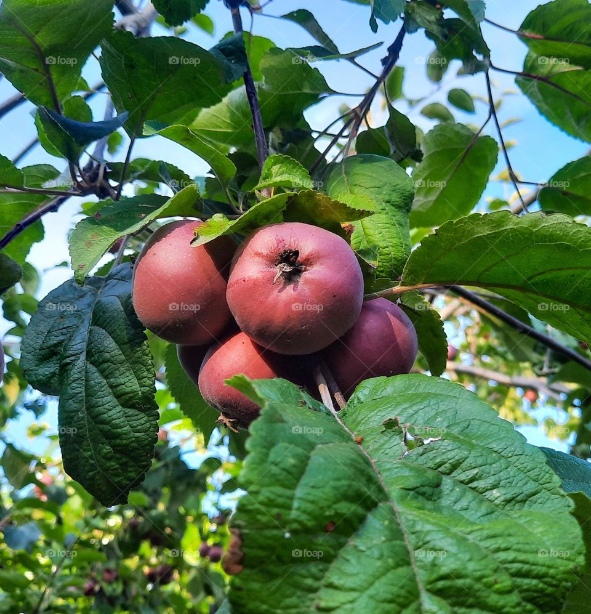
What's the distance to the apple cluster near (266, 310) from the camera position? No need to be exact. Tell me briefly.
Estimated at 30 centimetres.
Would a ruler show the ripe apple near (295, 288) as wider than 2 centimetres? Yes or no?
yes
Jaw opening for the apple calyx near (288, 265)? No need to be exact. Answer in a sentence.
I'd say 1 centimetre.
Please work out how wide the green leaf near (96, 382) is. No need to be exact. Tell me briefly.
Looks like 5 centimetres.
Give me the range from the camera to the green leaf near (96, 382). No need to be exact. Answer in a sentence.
The camera is 35 centimetres from the green leaf near (96, 382).
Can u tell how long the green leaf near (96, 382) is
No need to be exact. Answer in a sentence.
It measures roughly 9 centimetres.
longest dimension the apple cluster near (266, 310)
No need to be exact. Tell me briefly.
Best guess, 10 centimetres.
